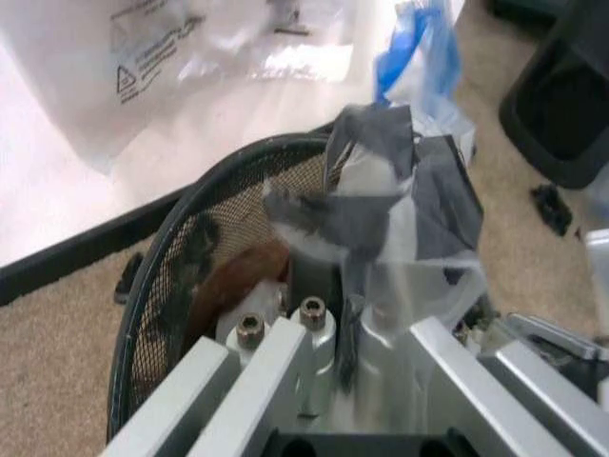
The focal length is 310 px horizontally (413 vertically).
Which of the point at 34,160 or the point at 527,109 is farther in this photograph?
the point at 527,109

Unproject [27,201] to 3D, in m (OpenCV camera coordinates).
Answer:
(-0.317, -0.025, 0.351)

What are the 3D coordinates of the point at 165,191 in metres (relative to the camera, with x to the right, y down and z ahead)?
(-0.202, -0.042, 0.451)

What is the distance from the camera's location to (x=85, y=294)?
436 millimetres

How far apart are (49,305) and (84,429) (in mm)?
145

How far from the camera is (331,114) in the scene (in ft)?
1.803

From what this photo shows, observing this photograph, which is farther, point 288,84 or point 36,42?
point 288,84

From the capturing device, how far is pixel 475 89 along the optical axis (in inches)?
29.89

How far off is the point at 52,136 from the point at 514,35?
108.9cm

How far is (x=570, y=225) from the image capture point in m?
0.598

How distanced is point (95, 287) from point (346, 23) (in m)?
0.431

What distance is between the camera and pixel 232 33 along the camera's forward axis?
33.2cm

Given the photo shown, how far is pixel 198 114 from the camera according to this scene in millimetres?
403

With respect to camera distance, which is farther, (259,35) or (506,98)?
(506,98)

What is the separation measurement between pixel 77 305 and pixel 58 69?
29.5 cm

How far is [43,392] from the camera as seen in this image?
15.00 inches

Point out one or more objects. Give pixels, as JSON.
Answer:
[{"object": "black mesh bin", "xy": [172, 275]}]

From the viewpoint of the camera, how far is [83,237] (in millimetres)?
420
